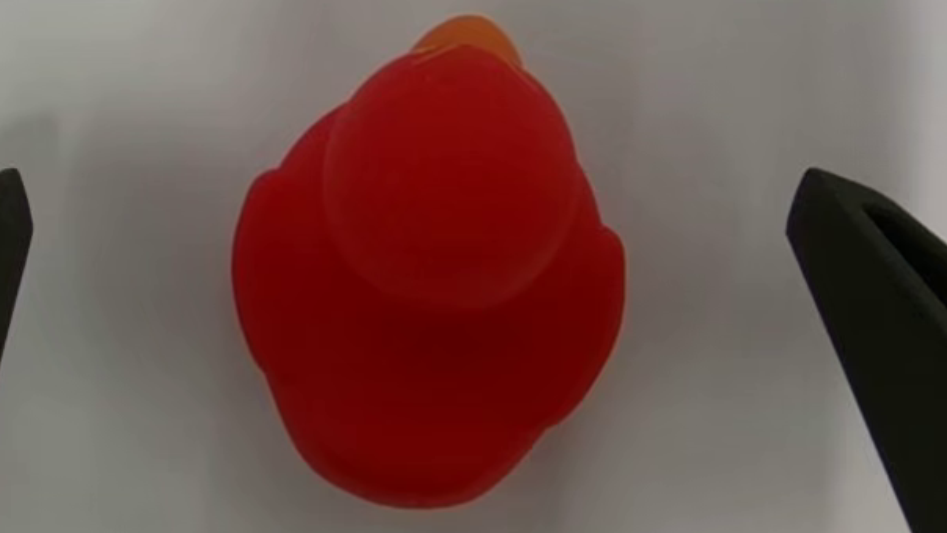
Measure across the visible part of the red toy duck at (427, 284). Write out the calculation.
Physical size: about 4.3 cm
Opposite edges: (275, 400), (580, 168)
Apparent size = sqrt((580 - 275)^2 + (400 - 168)^2) = 383 px
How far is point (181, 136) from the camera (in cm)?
14.6
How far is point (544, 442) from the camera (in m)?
0.140
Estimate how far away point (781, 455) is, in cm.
13.9
